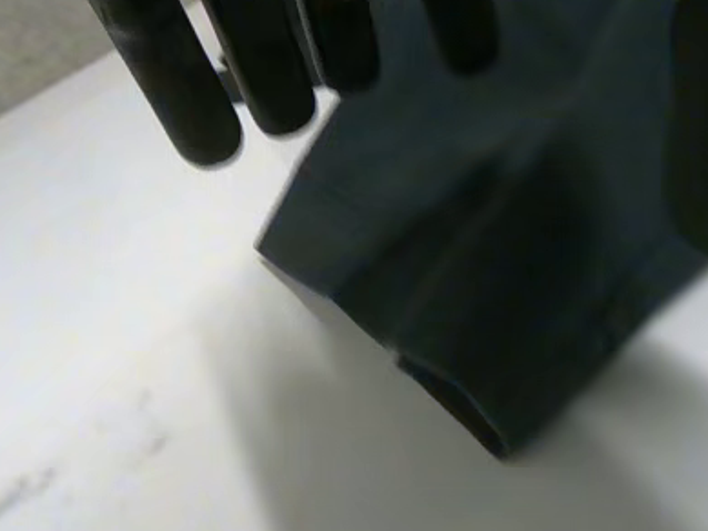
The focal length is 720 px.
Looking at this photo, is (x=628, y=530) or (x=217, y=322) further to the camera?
(x=217, y=322)

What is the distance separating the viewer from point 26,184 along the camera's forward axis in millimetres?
490

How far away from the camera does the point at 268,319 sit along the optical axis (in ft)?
0.774

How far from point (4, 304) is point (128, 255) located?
2.69 inches

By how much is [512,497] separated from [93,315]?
0.649 ft

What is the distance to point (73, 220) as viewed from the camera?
15.42 inches

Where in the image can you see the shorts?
[485, 240]

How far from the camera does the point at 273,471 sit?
0.187 meters

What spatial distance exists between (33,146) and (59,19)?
19.3cm

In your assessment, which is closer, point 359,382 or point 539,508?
point 539,508

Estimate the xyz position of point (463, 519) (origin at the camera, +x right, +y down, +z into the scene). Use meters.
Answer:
(0.023, 0.054, 0.154)

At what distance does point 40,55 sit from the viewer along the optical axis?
70.0 cm

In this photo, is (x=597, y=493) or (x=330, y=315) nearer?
(x=597, y=493)

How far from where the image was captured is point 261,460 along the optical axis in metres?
0.191

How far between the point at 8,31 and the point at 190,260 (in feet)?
1.689

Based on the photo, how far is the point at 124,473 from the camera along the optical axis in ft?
0.696

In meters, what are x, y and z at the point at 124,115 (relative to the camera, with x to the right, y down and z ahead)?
(-0.162, -0.108, 0.522)

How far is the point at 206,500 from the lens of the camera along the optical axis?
19.0 centimetres
